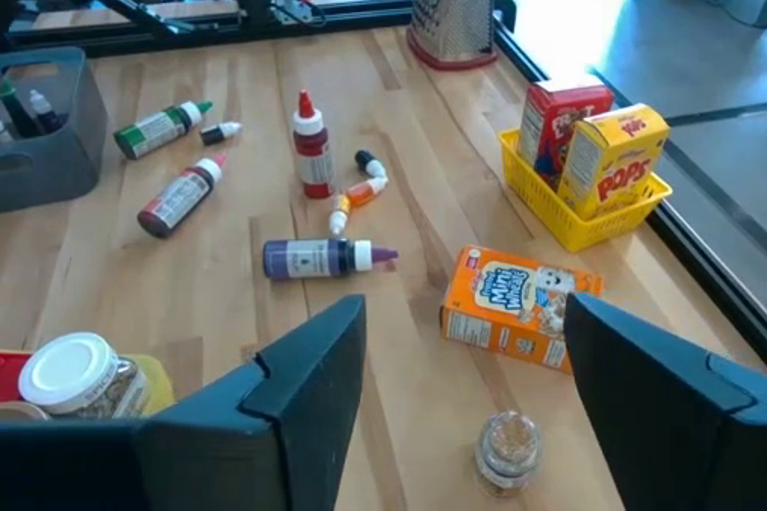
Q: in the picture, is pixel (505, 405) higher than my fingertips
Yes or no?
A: No.
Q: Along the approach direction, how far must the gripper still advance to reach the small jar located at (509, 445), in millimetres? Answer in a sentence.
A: The along-axis distance from the fingertips to the small jar located at (509, 445) works out to 141 millimetres.
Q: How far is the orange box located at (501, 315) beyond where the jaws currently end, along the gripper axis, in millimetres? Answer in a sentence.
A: Measured along the approach axis, the fingertips are short of the orange box located at (501, 315) by 243 millimetres.
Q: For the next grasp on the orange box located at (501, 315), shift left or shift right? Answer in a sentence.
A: Aligning the TCP with the orange box located at (501, 315) requires a shift to the right.
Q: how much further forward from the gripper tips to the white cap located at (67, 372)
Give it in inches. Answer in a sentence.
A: Along the gripper's pointing direction, the white cap located at (67, 372) lies ahead of the fingertips by 5.1 inches.
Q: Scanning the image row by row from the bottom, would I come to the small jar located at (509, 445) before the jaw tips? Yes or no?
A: Yes.
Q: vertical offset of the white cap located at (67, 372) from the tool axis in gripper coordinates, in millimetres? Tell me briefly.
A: Shift 112 millimetres down.
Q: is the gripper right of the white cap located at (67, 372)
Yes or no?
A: Yes.
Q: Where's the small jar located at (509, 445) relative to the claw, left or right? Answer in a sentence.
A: For alignment with the small jar located at (509, 445), the direction of travel is right.
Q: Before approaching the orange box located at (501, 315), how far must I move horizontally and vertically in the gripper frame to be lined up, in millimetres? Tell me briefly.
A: Move 45 millimetres right and 139 millimetres down.
